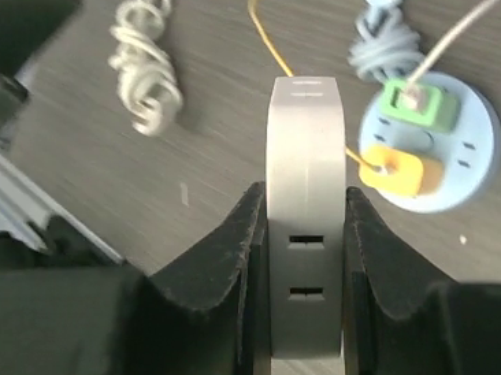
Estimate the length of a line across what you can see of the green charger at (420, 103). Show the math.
True span ~ 2.6 cm
Edges: (415, 125), (425, 85)
Span in pixels = sqrt((425 - 415)**2 + (125 - 85)**2) = 41 px
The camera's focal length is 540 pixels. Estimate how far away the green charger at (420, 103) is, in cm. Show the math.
Depth = focal length * true span / span in pixels = 540 * 2.6 / 41 = 34.2 cm
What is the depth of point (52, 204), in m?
0.64
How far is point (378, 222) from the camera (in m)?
0.11
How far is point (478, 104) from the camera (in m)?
0.36
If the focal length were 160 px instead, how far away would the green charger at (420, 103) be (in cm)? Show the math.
Depth = focal length * true span / span in pixels = 160 * 2.6 / 41 = 10.1 cm
